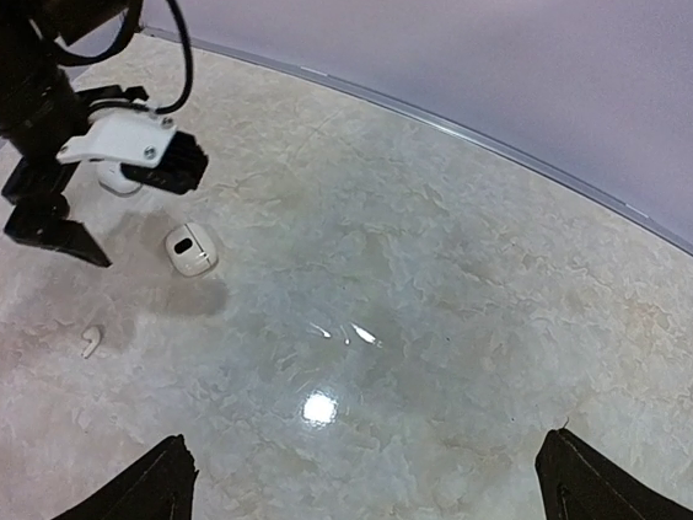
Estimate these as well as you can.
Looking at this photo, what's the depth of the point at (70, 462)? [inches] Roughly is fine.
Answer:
roughly 12 inches
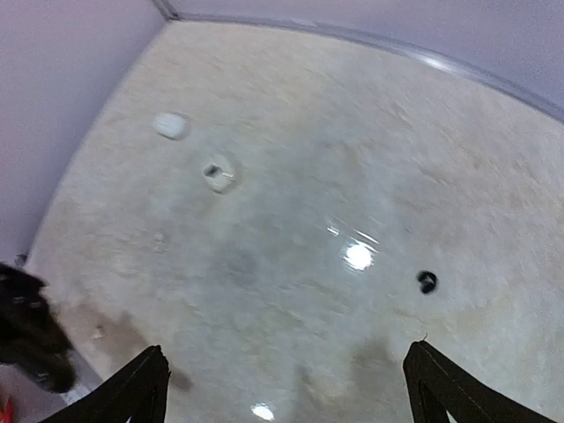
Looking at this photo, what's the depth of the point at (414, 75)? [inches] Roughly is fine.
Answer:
roughly 15 inches
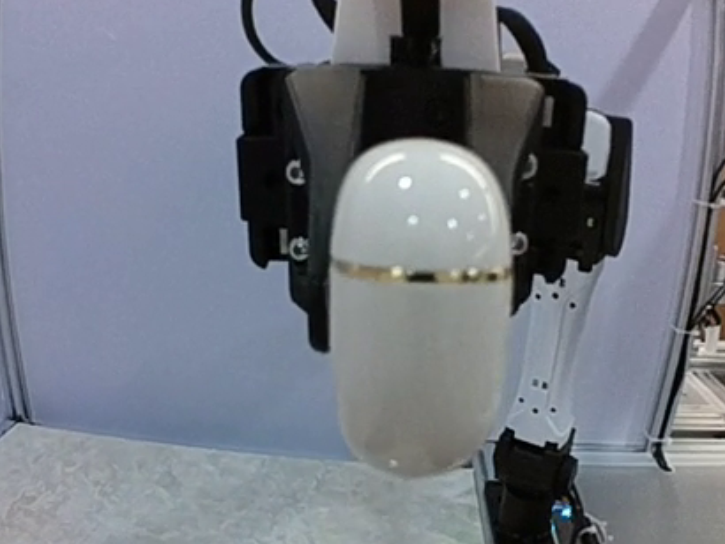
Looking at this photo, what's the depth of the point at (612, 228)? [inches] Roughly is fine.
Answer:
roughly 19 inches
